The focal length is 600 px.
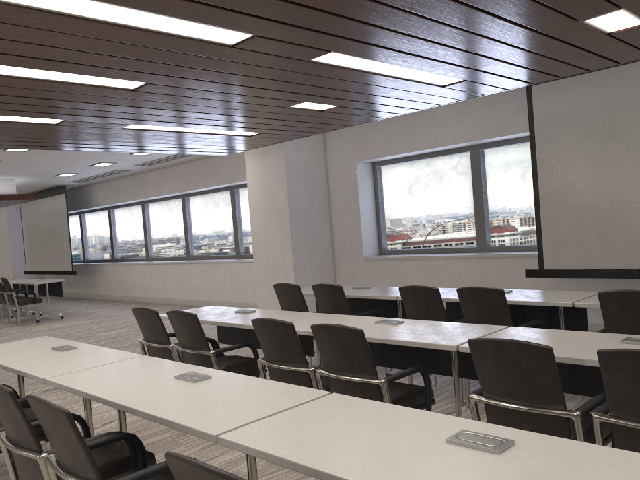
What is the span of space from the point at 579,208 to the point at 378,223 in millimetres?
3542

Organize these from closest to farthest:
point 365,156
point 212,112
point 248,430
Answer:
point 248,430, point 212,112, point 365,156

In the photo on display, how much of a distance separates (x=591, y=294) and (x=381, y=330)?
1.82 metres

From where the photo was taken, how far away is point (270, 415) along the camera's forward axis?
221 centimetres

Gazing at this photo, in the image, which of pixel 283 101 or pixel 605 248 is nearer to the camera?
pixel 283 101

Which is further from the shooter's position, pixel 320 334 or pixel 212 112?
pixel 212 112

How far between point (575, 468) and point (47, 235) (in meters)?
16.2

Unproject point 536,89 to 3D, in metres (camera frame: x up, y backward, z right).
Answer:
(1.56, -6.22, 2.25)

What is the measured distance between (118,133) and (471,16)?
12.1 ft

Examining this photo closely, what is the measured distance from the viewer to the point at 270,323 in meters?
3.51

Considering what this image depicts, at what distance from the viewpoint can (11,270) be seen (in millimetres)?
17156

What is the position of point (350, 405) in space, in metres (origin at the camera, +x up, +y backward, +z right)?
(-0.62, -2.23, 0.12)

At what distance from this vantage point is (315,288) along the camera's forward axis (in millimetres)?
5408

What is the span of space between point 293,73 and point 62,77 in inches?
55.9

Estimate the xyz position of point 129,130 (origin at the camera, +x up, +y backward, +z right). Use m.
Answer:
(1.00, -5.45, -1.75)

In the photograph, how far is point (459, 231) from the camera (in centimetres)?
820

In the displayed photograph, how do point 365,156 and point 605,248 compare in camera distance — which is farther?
point 365,156

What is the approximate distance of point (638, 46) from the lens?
394cm

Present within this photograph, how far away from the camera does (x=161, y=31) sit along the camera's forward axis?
292 centimetres

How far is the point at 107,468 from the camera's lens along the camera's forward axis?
8.56ft

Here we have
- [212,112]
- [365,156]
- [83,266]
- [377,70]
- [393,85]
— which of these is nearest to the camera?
[377,70]

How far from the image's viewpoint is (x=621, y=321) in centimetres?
363

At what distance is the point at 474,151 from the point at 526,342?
19.2 ft
